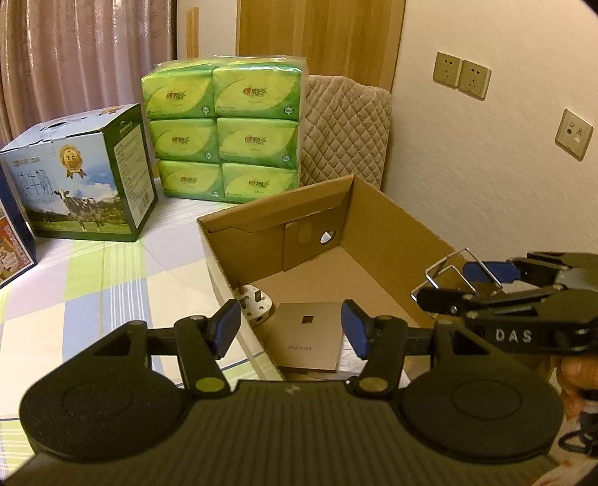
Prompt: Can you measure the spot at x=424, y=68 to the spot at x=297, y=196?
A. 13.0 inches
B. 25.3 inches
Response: B.

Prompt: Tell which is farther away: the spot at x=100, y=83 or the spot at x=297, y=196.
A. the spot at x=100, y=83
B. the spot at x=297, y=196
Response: A.

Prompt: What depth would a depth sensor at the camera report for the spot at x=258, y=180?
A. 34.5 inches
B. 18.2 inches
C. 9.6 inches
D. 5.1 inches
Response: B.

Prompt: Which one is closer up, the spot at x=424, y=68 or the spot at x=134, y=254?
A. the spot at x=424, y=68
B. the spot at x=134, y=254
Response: B.

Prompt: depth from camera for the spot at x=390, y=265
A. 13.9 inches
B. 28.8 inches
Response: A.

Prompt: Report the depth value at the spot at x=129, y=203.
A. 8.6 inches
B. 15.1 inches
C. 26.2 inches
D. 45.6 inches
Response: B.

